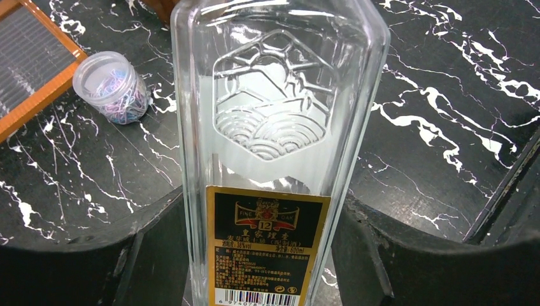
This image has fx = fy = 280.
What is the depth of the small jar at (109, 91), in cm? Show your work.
Physical size ≈ 5.7 cm
Endpoints: (95, 109), (131, 65)
Size in pixels = √((131 − 95)² + (109 − 65)²) = 57 px
Distance = focal length × physical size / size in pixels = 280 × 5.7 / 57 = 28.0 cm
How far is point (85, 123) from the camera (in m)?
0.320
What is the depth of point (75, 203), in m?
0.288
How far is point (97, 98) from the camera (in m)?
0.266
